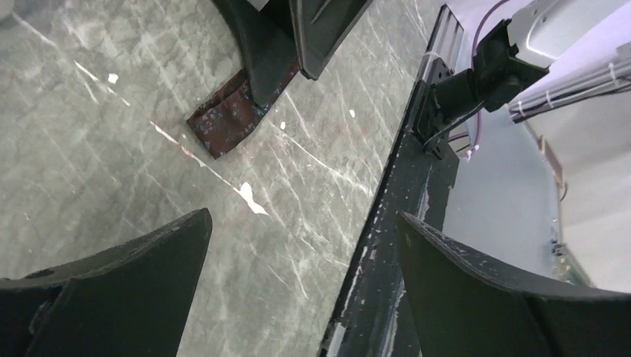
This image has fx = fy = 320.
Which is the far one, pixel 615,253 or pixel 251,253?
Pixel 615,253
How much further from the camera does pixel 279,146 appear to be than pixel 91,97?
0.089 meters
Nearer to camera: pixel 382,276, or pixel 587,55?
Pixel 382,276
Estimate how far from the lens pixel 191,197 is.
0.240 meters
